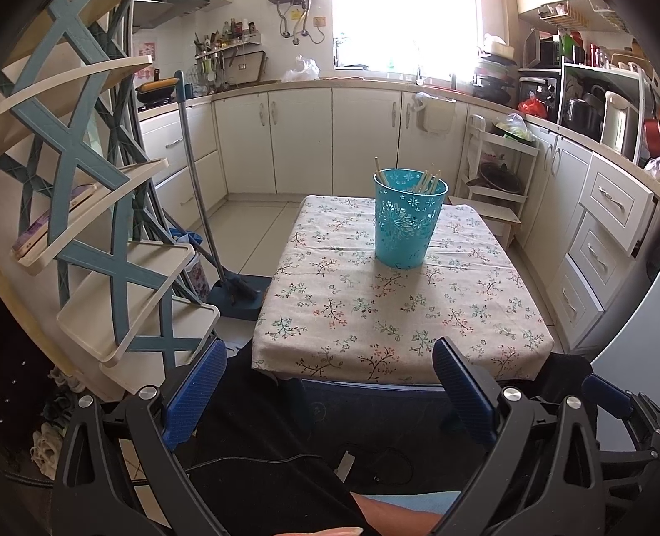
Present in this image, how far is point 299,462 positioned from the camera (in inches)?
9.18

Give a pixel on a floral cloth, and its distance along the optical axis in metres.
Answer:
(396, 312), 0.396 metres

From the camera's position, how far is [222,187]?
1.600 meters

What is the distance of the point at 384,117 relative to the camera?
120.0 cm

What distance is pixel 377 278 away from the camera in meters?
0.461

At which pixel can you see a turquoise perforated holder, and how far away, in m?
(407, 219), 0.406 m

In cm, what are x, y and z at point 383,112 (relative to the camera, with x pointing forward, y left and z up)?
(118.1, -28.8, 83.9)

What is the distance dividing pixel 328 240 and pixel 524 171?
1.295 meters

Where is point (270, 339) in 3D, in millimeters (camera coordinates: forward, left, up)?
(347, 84, -101)

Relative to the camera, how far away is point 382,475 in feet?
1.615

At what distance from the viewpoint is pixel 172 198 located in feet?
3.698

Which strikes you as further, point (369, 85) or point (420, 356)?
point (369, 85)

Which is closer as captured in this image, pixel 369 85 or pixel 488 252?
pixel 488 252

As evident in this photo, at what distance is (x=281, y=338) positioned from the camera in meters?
0.350

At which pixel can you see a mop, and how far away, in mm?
(204, 212), 646 mm

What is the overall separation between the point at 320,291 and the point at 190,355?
28.3cm

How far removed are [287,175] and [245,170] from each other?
29.5cm

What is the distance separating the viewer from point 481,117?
35.78 inches

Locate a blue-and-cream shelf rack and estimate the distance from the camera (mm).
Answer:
(120, 236), 240 mm

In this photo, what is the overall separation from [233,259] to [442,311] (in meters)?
1.078

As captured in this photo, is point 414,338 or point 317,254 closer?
point 414,338
